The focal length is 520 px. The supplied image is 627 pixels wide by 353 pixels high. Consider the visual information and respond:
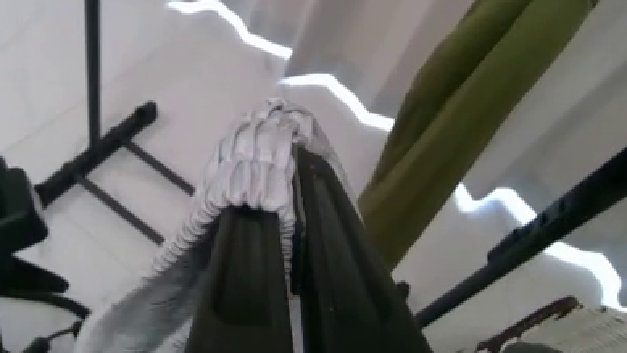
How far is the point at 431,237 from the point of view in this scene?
4.305ft

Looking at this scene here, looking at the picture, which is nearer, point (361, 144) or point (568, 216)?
point (568, 216)

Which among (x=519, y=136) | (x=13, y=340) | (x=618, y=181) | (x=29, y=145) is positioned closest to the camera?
(x=618, y=181)

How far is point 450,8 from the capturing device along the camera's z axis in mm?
1212

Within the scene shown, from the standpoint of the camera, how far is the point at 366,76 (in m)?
1.439

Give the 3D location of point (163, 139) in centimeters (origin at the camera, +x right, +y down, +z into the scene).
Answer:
(-36.0, -8.9, 121.3)

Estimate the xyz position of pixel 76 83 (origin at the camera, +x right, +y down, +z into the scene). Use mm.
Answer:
(-580, -230, 1208)

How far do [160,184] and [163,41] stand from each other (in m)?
0.472

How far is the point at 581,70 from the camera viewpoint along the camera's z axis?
1164mm

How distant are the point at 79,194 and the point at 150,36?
54.2 cm

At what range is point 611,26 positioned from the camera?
42.77 inches

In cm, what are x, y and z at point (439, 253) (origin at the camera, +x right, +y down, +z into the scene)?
(29.3, 18.5, 129.7)

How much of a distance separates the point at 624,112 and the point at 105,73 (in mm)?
1174

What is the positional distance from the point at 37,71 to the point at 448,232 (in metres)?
1.085

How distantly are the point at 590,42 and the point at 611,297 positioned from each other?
664 millimetres

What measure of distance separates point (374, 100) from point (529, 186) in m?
0.446

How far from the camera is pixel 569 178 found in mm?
1331

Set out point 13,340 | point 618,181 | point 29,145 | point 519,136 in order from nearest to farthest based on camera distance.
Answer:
point 618,181
point 13,340
point 29,145
point 519,136

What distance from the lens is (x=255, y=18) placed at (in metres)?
1.490

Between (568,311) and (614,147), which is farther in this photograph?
(614,147)

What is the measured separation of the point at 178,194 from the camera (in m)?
1.138

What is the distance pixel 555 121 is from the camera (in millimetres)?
1252
